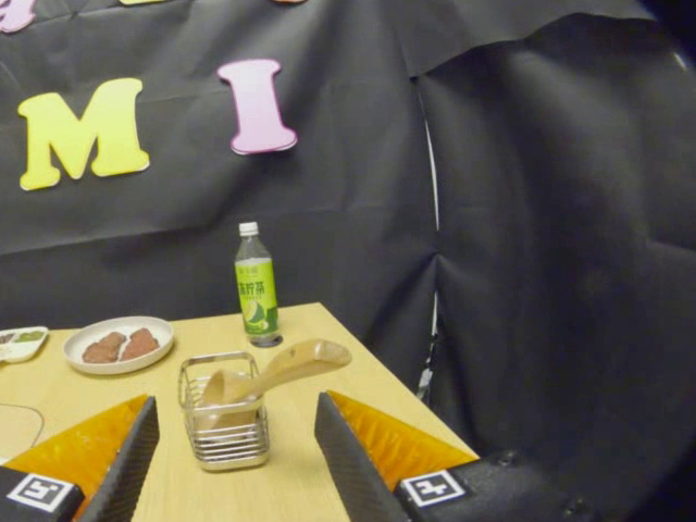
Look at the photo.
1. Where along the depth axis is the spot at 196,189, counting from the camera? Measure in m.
0.748m or so.
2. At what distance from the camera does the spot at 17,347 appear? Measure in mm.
Its depth is about 403mm.
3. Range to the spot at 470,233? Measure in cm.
It's 87.3cm away.
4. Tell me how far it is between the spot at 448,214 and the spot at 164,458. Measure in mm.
I get 880mm.
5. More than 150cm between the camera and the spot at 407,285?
Nope.
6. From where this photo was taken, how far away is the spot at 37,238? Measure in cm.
Somewhere near 58.0cm.
